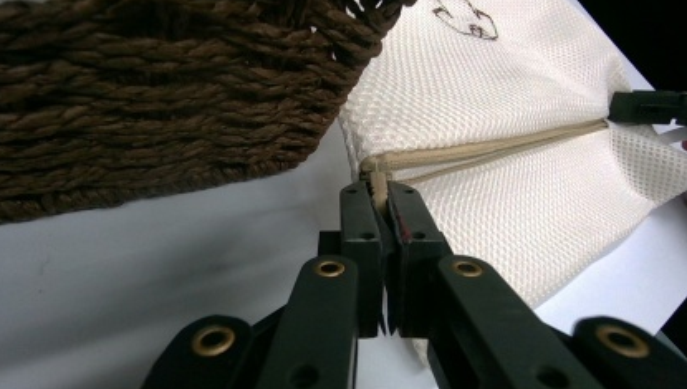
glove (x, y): no glove visible
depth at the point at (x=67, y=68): 0.07m
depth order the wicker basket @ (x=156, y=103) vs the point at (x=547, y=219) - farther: the point at (x=547, y=219)
